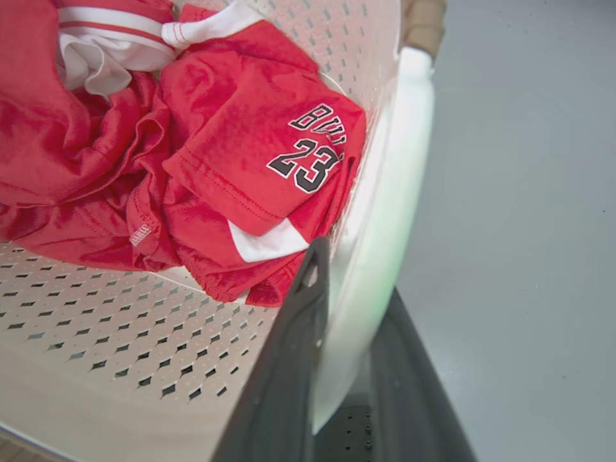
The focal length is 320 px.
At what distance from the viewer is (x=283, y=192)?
19.7 cm

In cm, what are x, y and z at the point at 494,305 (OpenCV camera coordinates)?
(20.0, 8.1, 32.4)

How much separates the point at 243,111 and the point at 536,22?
324 mm

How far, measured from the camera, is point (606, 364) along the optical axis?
31.2 cm

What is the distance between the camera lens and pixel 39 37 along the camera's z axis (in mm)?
191

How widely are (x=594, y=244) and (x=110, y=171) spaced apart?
1.460 feet

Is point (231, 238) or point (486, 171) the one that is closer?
point (231, 238)

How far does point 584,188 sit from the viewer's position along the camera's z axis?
1.003 feet

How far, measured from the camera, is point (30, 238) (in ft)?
0.745

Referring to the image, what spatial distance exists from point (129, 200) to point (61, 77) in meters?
0.085

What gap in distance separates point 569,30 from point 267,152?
0.351 meters

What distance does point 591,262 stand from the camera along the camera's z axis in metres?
0.309

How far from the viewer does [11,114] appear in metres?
0.189

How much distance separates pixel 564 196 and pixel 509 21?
0.192m

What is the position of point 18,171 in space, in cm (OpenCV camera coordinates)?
(-16.4, -3.4, 18.8)

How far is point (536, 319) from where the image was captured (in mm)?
318

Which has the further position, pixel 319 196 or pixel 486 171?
pixel 486 171

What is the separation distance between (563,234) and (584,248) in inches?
1.13

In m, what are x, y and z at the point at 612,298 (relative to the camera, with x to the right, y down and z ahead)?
(0.331, 0.073, 0.309)

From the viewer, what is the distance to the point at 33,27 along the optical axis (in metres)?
0.191

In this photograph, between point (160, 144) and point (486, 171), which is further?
point (486, 171)
